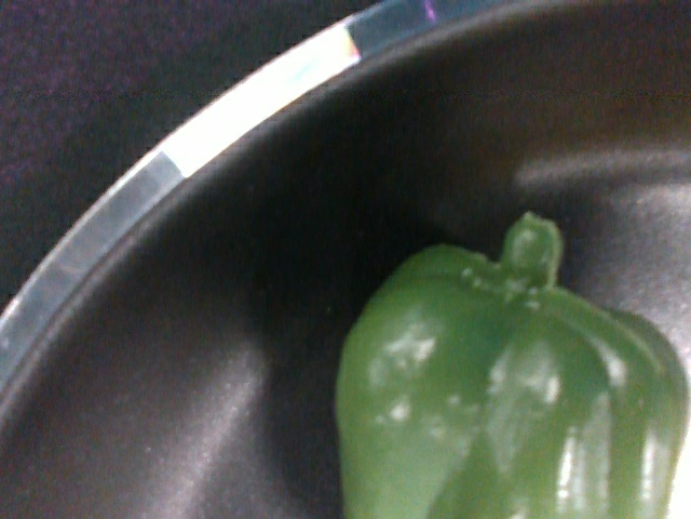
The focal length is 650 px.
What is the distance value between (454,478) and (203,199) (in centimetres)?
4.8

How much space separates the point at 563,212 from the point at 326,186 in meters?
0.044

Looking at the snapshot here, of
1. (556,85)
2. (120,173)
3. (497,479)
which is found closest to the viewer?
(497,479)

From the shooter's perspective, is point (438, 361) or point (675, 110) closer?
point (438, 361)

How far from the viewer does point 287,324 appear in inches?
4.58

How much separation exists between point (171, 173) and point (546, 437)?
55 mm

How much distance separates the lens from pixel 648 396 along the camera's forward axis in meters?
0.077

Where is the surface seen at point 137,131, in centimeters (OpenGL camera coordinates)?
(-3.8, 2.4, -12.1)

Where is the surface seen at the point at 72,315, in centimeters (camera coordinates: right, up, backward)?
(-3.6, -0.7, -8.7)

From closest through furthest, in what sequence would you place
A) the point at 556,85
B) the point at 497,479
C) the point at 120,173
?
1. the point at 497,479
2. the point at 556,85
3. the point at 120,173

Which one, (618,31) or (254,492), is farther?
(254,492)

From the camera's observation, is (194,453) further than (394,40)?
Yes

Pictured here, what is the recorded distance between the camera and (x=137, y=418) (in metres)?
0.106

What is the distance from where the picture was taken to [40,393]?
0.089m

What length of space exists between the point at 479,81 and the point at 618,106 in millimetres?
26

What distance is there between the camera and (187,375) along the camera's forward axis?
110mm

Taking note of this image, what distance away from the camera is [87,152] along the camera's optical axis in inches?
4.79

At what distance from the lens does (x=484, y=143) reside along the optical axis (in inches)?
4.23

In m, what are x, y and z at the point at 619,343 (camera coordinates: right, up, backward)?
(0.032, -0.010, -0.078)

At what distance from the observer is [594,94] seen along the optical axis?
0.104 meters

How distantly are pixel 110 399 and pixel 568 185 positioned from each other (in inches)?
3.28

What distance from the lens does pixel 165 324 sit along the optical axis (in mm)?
101

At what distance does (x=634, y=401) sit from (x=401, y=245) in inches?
1.99
